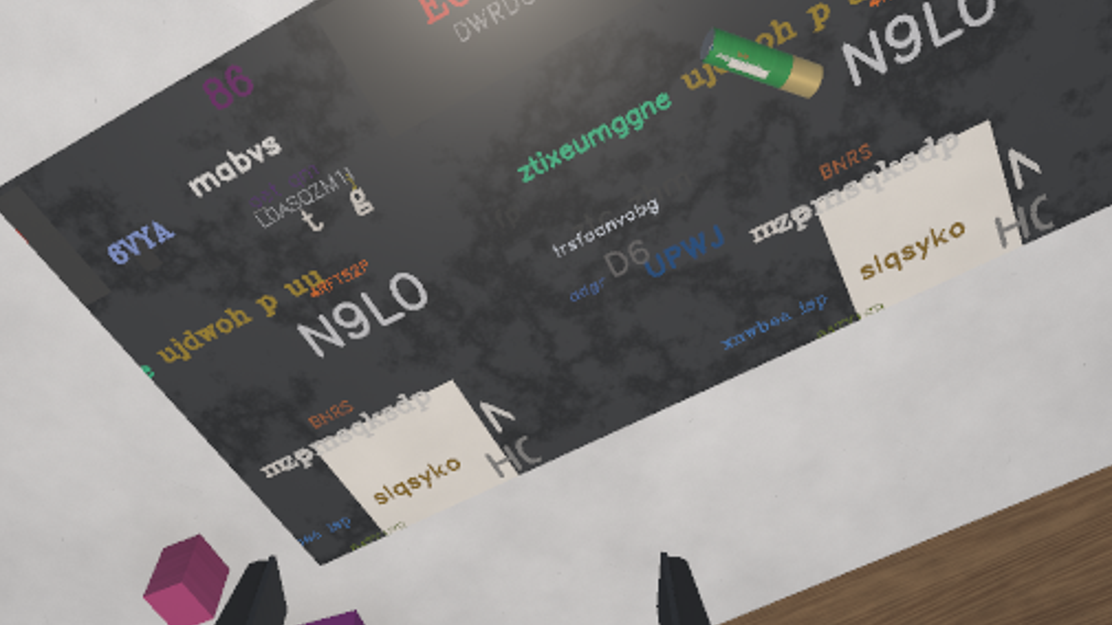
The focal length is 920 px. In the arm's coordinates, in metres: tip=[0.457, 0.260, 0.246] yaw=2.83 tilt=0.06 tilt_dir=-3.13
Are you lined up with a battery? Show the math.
Battery: at (760, 62)
Going straight down, the gripper lands at: (474, 52)
Gap right in the picture ≈ 0.117 m
Gap up in the picture ≈ -0.003 m
Picture right, in the arm's axes = (cos(yaw), sin(yaw)) = (cos(2.83), sin(2.83)) = (-0.952, 0.307)
Picture up, in the arm's axes = (-sin(yaw), cos(yaw)) = (-0.307, -0.952)
Move = gap right × picture right + gap up × picture up = 0.117 × (-0.952, 0.307) + (-0.003) × (-0.307, -0.952) = (-0.110, 0.039) m
Target = tip + move = (0.457, 0.260) + (-0.110, 0.039) = (0.347, 0.299) m
Distance to move = √((-0.110)² + 0.039²) = 0.117 m
Lined up (within 0.02 m)? 0.117 ≥ 0.02, so no
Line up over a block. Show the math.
Block: at (188, 584)
Going straight down, the gripper lands at: (474, 52)
Gap right in the picture ≈ -0.160 m
Gap up in the picture ≈ -0.256 m
Picture right, in the arm's axes = (cos(yaw), sin(yaw)) = (cos(2.83), sin(2.83)) = (-0.952, 0.307)
Picture up, in the arm's axes = (-sin(yaw), cos(yaw)) = (-0.307, -0.952)
Move = gap right × picture right + gap up × picture up = -0.160 × (-0.952, 0.307) + (-0.256) × (-0.307, -0.952) = (0.231, 0.195) m
Target = tip + move = (0.457, 0.260) + (0.231, 0.195) = (0.688, 0.455) m
Distance to move = √(0.231² + 0.195²) = 0.302 m
Lined up before the move (within 0.02 m)? 0.302 ≥ 0.02, so no
